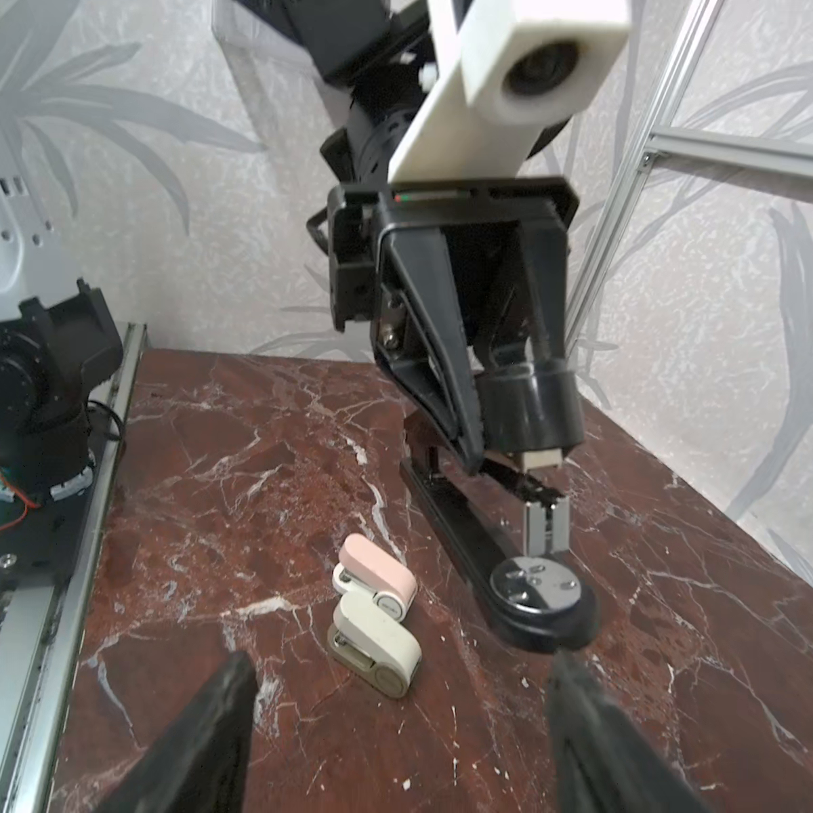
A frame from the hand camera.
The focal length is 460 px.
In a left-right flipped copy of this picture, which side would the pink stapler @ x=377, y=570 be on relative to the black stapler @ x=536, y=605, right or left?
right

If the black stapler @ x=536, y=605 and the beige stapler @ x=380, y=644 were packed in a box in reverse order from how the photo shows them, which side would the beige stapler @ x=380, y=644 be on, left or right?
right

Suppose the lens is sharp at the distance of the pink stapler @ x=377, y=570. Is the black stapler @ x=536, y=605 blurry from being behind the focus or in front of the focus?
in front of the focus

